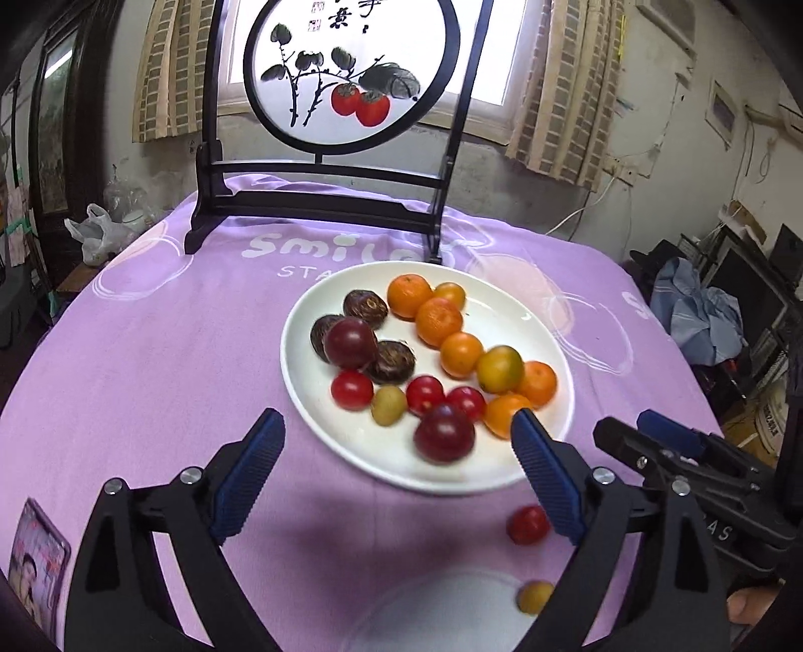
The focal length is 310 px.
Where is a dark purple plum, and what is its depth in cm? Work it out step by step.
Position in the image: (444, 432)
Opposite edges: (421, 456), (467, 416)
Apparent size = √((467 − 421)² + (456 − 416)²) = 61 px
True size ≈ 3.9 cm
Depth = focal length × true size / apparent size = 310 × 3.9 / 61 = 19.8 cm
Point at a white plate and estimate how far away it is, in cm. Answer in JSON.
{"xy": [321, 427], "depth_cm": 18.5}
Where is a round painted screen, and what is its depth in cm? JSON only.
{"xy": [347, 69], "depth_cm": 26.6}
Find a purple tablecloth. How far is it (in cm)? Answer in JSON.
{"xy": [166, 351], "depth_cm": 22.9}
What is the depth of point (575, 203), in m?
0.946
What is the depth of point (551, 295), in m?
0.384
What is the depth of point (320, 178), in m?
0.944
